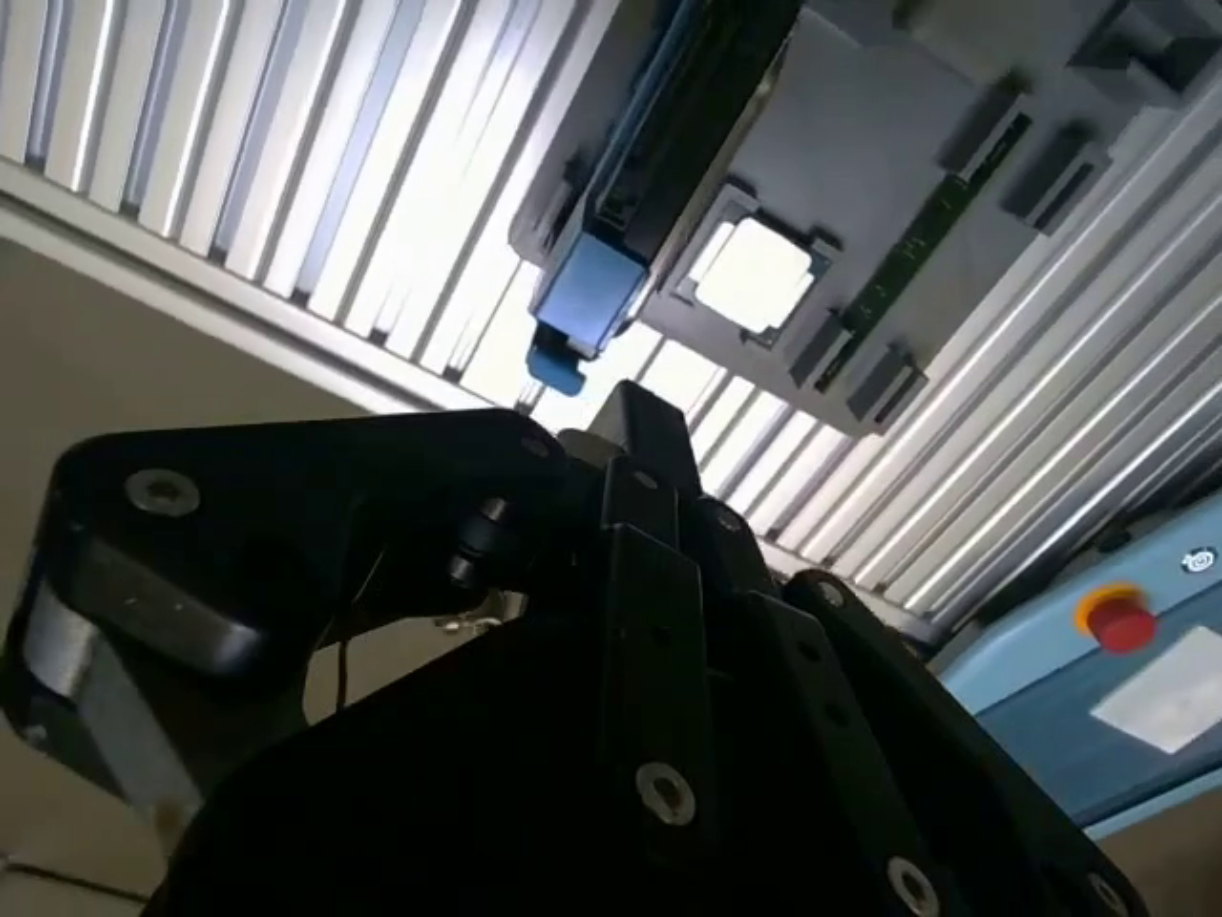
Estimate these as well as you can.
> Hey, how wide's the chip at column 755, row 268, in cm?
4.3 cm
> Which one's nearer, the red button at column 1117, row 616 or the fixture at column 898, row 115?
the fixture
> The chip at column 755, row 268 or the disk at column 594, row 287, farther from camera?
the chip
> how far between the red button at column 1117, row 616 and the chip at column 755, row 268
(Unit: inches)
10.4 in
